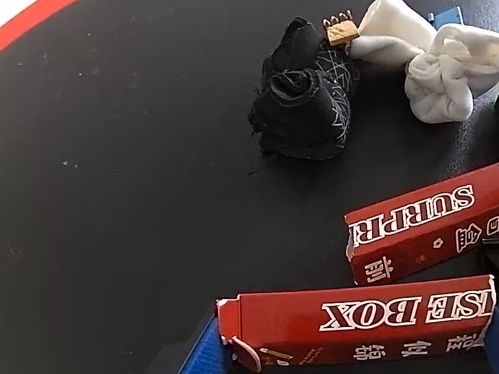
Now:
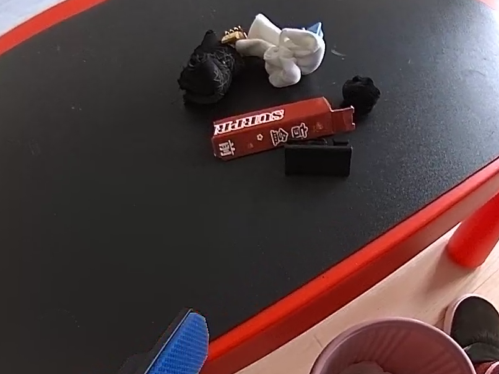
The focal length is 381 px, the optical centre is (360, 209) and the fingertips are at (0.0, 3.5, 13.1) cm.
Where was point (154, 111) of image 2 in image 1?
[215, 174]
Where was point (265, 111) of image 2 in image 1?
[441, 190]
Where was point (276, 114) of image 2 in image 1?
[461, 196]
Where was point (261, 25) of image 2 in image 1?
[393, 12]
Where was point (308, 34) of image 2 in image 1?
[495, 38]
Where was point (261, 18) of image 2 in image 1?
[392, 0]
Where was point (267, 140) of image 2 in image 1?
[448, 246]
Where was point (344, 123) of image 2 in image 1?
out of view
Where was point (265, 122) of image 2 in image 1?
[446, 215]
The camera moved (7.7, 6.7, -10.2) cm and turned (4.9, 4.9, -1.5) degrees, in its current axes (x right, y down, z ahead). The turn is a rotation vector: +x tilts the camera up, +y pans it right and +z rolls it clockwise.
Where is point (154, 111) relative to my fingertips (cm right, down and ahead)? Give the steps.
Match in image 1: (215, 174)
Lens distortion: too large to triangulate
Depth ≈ 24.3 cm
Right of the camera ≈ -15.1 cm
Down from the camera ≈ -7.2 cm
Offset = (right, down, depth) - fingertips = (-15.1, -7.2, 24.3) - (0.0, 3.5, 13.1) = (-15.1, -10.7, 11.2) cm
Would the fingertips close on that exact spot? no
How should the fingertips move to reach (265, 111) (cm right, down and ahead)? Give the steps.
Match in image 1: (441, 190)
Lens distortion: small
Without the rotation = (441, 190) rotated by (-4.9, -4.9, 1.5) degrees = (407, 224)
Parallax in x = 407 - 265 = 142 px
Pixels from centre = 407 - 360 = 47 px
Depth = (focal length * move right - pixels from centre * move ahead) / parallax = (381 * 7.7 - 47 * (-10.2)) / 142 = (2933.7 - (-479.4)) / 142 = 3413.1 / 142 = 24.0 cm
Right of the camera ≈ -6.2 cm
Down from the camera ≈ -6.5 cm
Offset = (right, down, depth) - fingertips = (-6.2, -6.5, 24.0) - (0.0, 3.5, 13.1) = (-6.2, -10.0, 10.9) cm
Would the fingertips close on that exact spot? no
